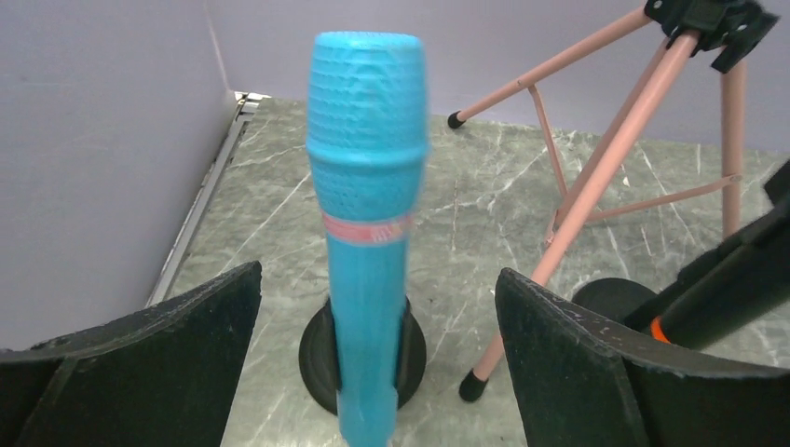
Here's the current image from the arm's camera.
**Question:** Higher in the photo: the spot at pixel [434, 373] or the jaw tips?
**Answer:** The jaw tips

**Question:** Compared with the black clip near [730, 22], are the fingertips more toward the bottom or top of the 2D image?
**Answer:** Bottom

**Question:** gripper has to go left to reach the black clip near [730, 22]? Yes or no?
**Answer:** No

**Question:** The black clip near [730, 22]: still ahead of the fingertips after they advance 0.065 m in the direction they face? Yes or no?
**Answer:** Yes

